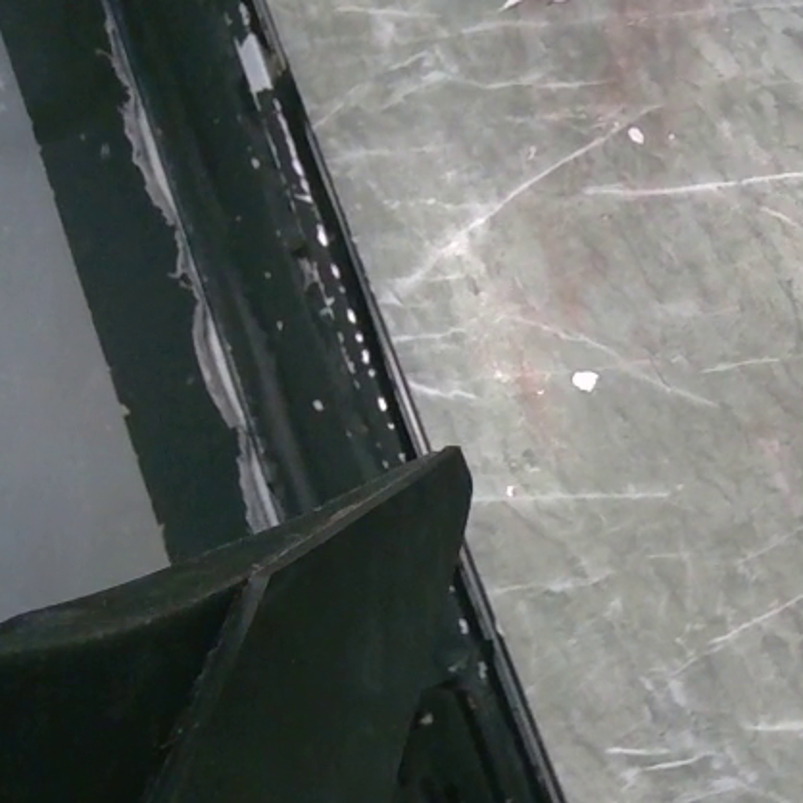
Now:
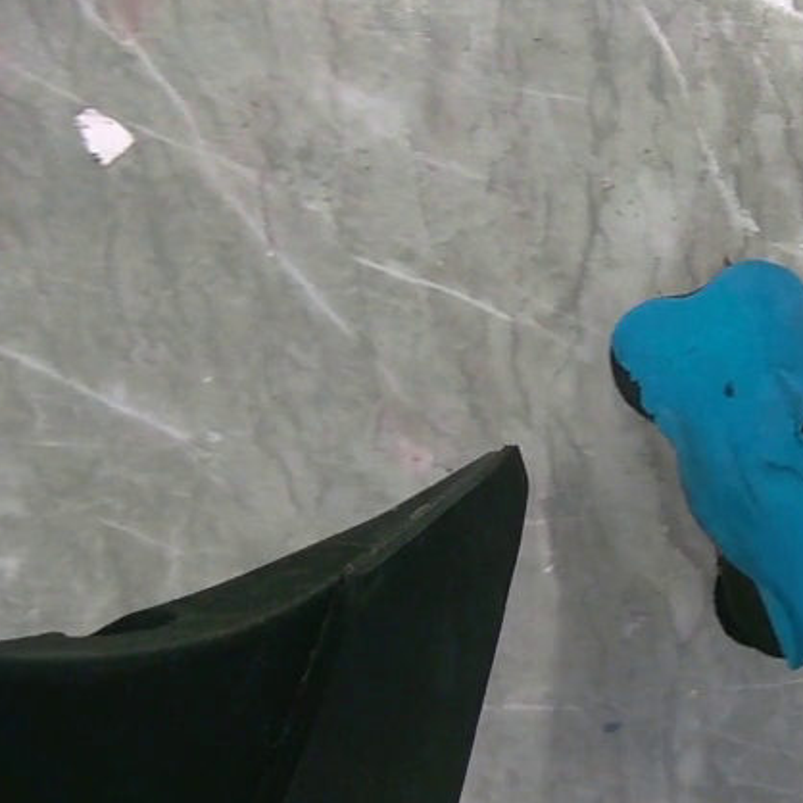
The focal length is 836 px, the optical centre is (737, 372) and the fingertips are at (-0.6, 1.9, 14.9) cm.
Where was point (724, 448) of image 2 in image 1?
out of view
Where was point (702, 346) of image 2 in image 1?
out of view
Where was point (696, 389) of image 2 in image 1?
out of view
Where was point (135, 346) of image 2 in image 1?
[630, 463]
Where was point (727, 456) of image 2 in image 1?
out of view
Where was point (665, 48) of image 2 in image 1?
[781, 216]
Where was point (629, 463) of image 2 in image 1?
out of view
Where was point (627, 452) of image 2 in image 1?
out of view
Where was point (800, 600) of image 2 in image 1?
out of view
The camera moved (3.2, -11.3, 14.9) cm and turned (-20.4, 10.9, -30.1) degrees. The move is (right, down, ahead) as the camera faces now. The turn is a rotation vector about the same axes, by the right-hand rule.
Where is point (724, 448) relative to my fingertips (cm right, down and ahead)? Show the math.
In image 1: out of view, so can't triangulate
Depth by eye ≈ 14.7 cm
Right of the camera = (x − centre x) × depth ÷ focal length = (724 − 737) × 14.7 ÷ 836 = -0.2 cm
Down from the camera = (y − centre y) × depth ÷ focal length = (448 − 372) × 14.7 ÷ 836 = 1.3 cm
From the fingertips = (right, down, depth) − fingertips = (-0.2, 1.3, 14.7) − (-0.6, 1.9, 14.9) = (0.4, -0.6, -0.2) cm
Between the fingers? yes
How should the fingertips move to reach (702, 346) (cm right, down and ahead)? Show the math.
In image 1: out of view, so can't triangulate
Depth by eye ≈ 14.4 cm
Right of the camera = (x − centre x) × depth ÷ focal length = (702 − 737) × 14.4 ÷ 836 = -0.6 cm
Down from the camera = (y − centre y) × depth ÷ focal length = (346 − 372) × 14.4 ÷ 836 = -0.4 cm
From the fingertips = (right, down, depth) − fingertips = (-0.6, -0.4, 14.4) − (-0.6, 1.9, 14.9) = (0.0, -2.3, -0.5) cm
Between the fingers? no
